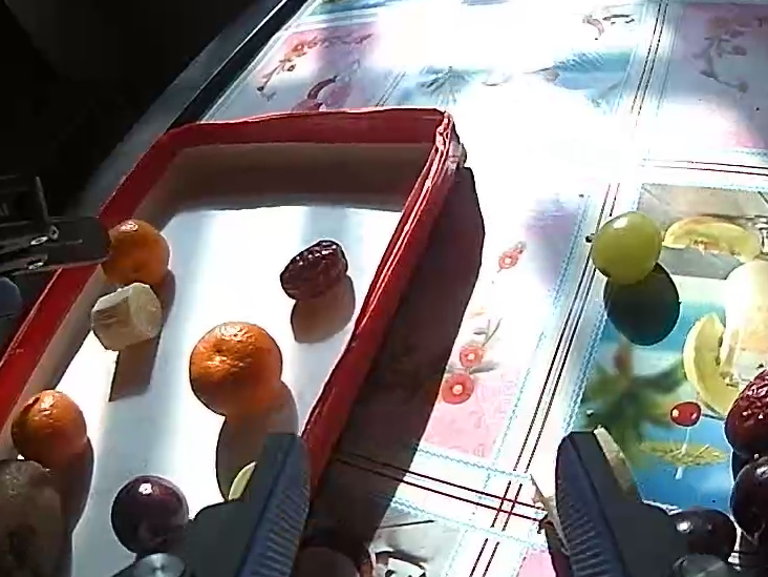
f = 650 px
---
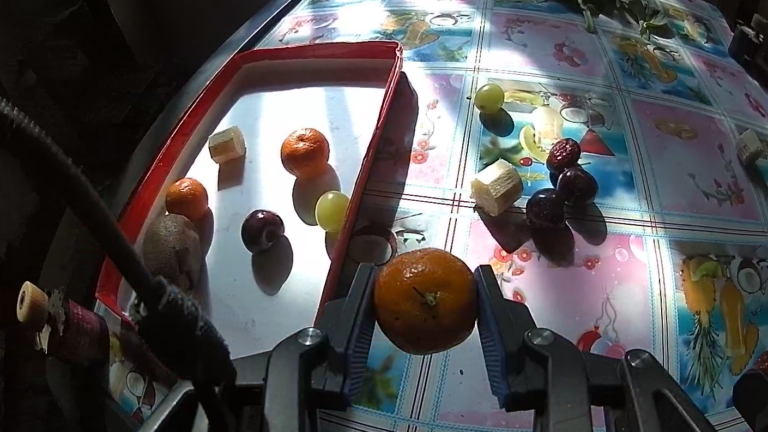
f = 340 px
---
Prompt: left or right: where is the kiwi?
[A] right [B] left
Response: B

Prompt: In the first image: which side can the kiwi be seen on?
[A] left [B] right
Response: A

